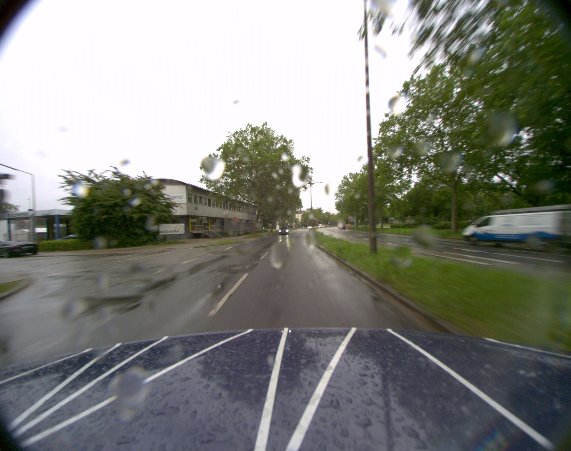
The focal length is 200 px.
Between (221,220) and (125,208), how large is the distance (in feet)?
78.4

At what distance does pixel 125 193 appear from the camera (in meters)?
20.7

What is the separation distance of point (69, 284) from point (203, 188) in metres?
29.6

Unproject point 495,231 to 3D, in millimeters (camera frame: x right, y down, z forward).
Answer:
(12257, 235, 11766)

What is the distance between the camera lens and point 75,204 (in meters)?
19.7

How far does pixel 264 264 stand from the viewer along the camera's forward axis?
28.9ft

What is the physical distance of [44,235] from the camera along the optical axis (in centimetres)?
3679

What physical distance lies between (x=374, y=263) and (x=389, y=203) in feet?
108

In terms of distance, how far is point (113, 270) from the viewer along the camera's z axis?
27.7 ft

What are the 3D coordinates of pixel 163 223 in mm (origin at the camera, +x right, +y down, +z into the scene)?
(-14543, -494, 23739)

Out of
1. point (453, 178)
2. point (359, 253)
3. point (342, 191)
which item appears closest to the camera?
point (359, 253)

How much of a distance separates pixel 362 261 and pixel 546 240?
945cm

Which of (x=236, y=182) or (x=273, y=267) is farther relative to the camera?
(x=236, y=182)

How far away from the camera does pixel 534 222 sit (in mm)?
9923

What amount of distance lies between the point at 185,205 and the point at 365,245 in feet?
93.9

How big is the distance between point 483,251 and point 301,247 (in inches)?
423

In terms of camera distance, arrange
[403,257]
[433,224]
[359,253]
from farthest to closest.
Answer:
[433,224], [359,253], [403,257]

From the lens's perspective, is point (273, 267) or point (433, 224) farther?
point (433, 224)

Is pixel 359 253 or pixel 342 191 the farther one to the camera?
pixel 342 191

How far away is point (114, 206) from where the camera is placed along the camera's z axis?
19.5 meters

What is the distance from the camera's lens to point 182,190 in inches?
1232

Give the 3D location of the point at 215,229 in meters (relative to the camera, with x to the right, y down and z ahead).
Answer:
(-14.59, 0.41, 40.95)

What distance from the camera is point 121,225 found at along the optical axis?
20299mm
